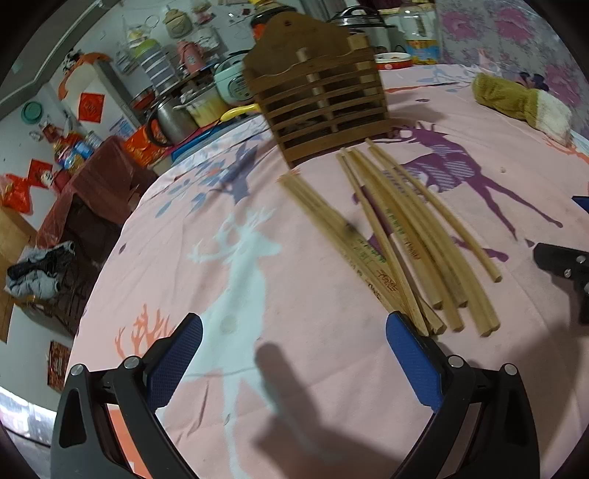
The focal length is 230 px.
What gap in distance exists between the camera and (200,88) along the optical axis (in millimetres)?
1484

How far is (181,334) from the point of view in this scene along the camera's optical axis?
0.088 metres

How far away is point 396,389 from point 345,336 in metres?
0.042

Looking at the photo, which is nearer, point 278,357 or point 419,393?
point 419,393

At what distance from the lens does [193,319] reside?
102 mm

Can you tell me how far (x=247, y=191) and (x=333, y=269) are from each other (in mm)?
158

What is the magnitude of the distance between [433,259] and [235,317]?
0.138 meters

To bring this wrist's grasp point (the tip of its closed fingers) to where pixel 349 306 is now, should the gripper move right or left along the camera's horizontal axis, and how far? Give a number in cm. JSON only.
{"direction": "right", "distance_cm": 3.2}

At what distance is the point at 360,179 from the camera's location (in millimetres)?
198

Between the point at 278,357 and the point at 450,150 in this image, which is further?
the point at 450,150

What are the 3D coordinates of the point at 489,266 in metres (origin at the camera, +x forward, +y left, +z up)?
(0.102, -0.120, -0.010)

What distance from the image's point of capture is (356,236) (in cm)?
15.9

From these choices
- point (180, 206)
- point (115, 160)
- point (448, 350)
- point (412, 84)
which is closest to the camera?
point (448, 350)

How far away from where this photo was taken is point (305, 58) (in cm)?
18.1

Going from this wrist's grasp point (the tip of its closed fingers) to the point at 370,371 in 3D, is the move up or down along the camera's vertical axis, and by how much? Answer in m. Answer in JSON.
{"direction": "down", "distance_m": 0.027}

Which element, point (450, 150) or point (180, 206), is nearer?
point (450, 150)

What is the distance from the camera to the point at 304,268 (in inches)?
6.23

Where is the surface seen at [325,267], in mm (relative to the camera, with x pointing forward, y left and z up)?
(152, -20, -11)

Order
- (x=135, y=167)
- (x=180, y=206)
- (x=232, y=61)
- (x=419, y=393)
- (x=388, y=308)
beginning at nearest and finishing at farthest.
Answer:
(x=419, y=393) → (x=388, y=308) → (x=180, y=206) → (x=232, y=61) → (x=135, y=167)

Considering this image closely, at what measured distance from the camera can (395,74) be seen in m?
0.400

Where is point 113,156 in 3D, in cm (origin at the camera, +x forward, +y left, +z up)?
(130.1, 151.4, 78.7)

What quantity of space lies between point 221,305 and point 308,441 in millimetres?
114

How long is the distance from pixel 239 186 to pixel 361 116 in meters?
0.175

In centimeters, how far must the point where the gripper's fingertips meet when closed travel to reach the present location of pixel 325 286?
2.7

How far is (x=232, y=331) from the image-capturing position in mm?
144

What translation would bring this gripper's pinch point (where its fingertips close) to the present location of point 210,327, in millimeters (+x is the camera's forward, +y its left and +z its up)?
(21, 62, -22)

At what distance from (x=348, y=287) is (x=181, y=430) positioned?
0.498 feet
